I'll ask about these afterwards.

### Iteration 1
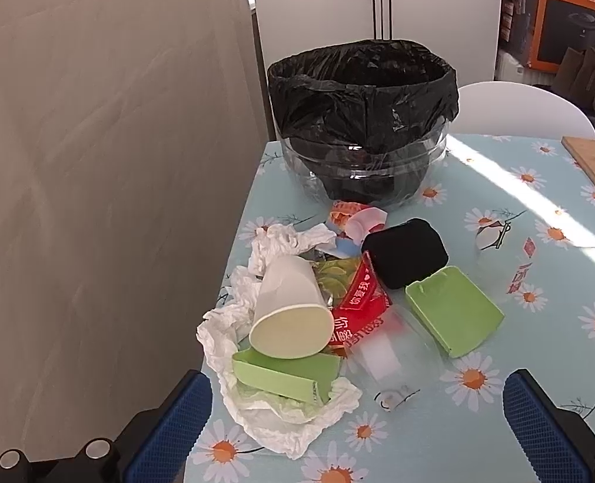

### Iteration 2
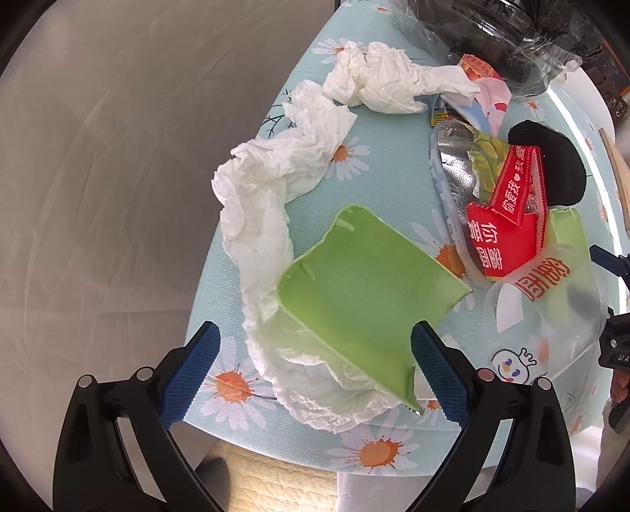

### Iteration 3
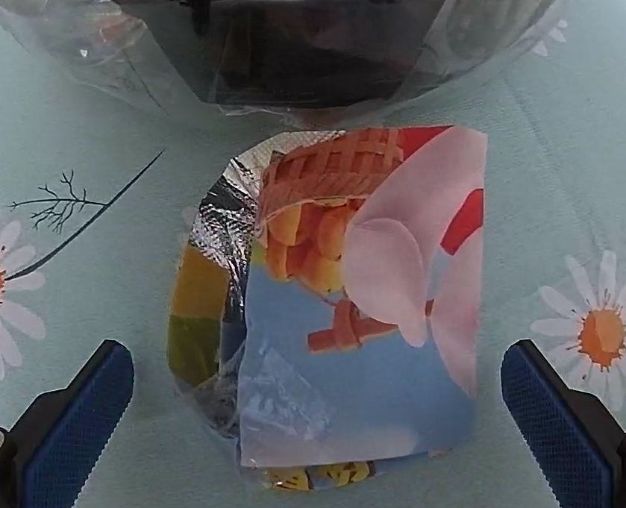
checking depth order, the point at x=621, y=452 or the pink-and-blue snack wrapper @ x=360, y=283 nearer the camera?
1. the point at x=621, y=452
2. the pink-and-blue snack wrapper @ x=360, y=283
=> 1.
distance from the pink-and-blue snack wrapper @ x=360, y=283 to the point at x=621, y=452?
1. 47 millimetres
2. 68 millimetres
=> 2.
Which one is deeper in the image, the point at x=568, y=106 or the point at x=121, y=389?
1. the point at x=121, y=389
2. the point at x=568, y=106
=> 2.
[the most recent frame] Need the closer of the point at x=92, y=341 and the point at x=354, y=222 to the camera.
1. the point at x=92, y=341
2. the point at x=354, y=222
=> 2.
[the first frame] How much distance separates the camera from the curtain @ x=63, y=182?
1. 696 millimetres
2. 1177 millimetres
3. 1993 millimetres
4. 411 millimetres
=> 4.
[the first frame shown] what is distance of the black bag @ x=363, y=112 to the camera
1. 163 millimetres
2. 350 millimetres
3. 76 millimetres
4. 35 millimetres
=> 2.
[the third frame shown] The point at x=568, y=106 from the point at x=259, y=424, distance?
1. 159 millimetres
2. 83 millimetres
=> 1.
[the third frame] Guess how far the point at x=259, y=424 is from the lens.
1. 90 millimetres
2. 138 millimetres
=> 1.
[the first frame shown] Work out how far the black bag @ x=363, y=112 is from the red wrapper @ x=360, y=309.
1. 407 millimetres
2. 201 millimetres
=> 2.
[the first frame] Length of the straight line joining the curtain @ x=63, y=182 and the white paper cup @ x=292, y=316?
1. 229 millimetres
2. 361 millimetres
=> 2.
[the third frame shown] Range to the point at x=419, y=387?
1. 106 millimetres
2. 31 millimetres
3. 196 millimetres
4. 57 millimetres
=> 1.
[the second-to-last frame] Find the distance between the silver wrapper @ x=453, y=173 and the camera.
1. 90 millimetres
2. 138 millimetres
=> 2.
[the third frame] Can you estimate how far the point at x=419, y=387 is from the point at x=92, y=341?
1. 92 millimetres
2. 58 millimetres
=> 1.
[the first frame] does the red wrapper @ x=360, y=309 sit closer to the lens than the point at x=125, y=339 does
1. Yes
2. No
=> 1.
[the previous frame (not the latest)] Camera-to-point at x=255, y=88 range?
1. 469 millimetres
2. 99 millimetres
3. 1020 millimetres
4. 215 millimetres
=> 1.
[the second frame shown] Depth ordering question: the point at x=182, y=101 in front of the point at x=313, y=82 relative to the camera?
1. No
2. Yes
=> 1.
